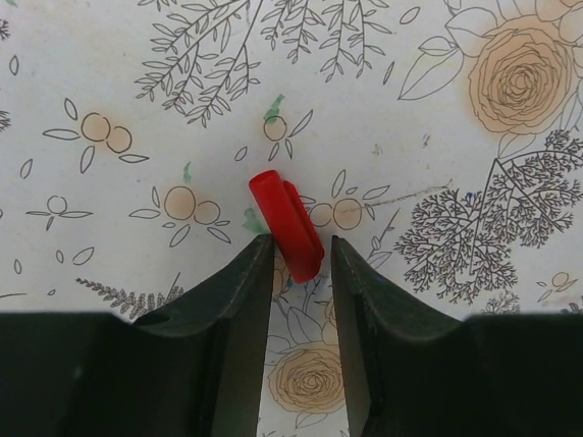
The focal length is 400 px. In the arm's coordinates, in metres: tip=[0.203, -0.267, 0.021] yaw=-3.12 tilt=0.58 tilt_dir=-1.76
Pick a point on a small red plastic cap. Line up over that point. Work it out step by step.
Small red plastic cap: pixel (276, 195)
Going straight down, the gripper lands at: (302, 244)
Offset right in the picture: about -0.010 m
Offset up in the picture: about 0.021 m
Picture right, in the arm's axes = (cos(yaw), sin(yaw)) = (cos(-3.12), sin(-3.12)) = (-1.000, -0.022)
Picture up, in the arm's axes = (-sin(yaw), cos(yaw)) = (0.022, -1.000)
Move = offset right * picture right + offset up * picture up = -0.010 * (-1.000, -0.022) + 0.021 * (0.022, -1.000) = (0.010, -0.021) m
Target = tip + move = (0.203, -0.267) + (0.010, -0.021) = (0.213, -0.288) m
Distance to move = sqrt(0.010^2 + (-0.021)^2) = 0.023 m
Lined up before moving (within 0.02 m)? 0.023 >= 0.02, so no
